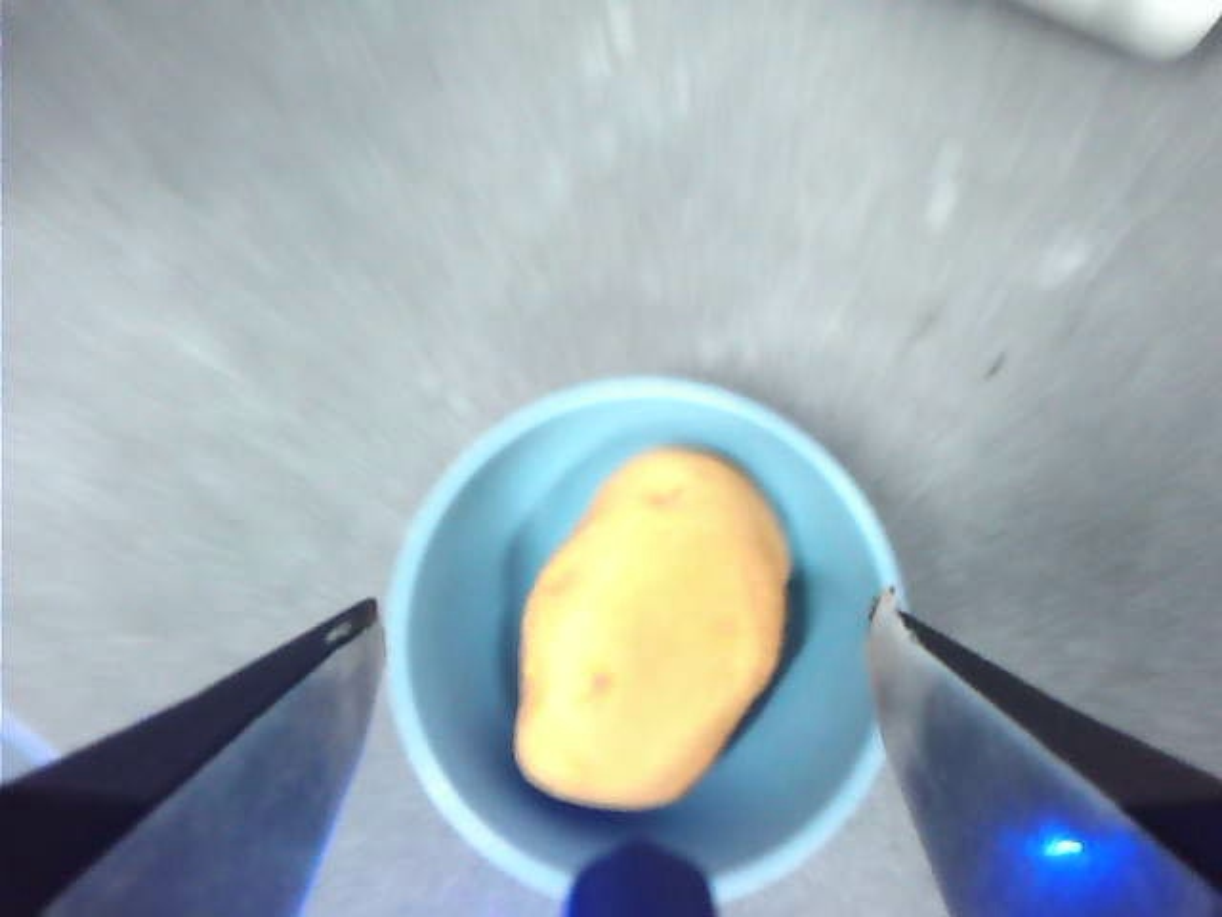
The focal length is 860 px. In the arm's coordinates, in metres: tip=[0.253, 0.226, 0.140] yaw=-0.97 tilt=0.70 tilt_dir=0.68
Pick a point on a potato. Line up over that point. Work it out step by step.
Potato: pixel (655, 610)
Going straight down, the gripper lands at: (640, 665)
Gap right in the image: about 0.003 m
Gap up in the image: about 0.012 m
Image right, in the arm's axes = (cos(yaw), sin(yaw)) = (cos(-0.97), sin(-0.97)) = (0.565, -0.825)
Image up, in the arm's axes = (-sin(yaw), cos(yaw)) = (0.825, 0.565)
Move = gap right * image right + gap up * image up = 0.003 * (0.565, -0.825) + 0.012 * (0.825, 0.565) = (0.012, 0.004) m
Target = tip + move = (0.253, 0.226) + (0.012, 0.004) = (0.265, 0.230) m
Distance to move = sqrt(0.012^2 + 0.004^2) = 0.013 m
Lined up before moving (within 0.02 m)? 0.013 < 0.02, so yes
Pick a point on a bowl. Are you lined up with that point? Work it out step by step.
Bowl: pixel (795, 768)
Going straight down, the gripper lands at: (640, 665)
Gap right in the image: about 0.039 m
Gap up in the image: about -0.023 m
Image right, in the arm's axes = (cos(yaw), sin(yaw)) = (cos(-0.97), sin(-0.97)) = (0.565, -0.825)
Image up, in the arm's axes = (-sin(yaw), cos(yaw)) = (0.825, 0.565)
Move = gap right * image right + gap up * image up = 0.039 * (0.565, -0.825) + (-0.023) * (0.825, 0.565) = (0.003, -0.045) m
Target = tip + move = (0.253, 0.226) + (0.003, -0.045) = (0.256, 0.181) m
Distance to move = sqrt(0.003^2 + (-0.045)^2) = 0.045 m
Lined up (within 0.02 m)? 0.045 >= 0.02, so no
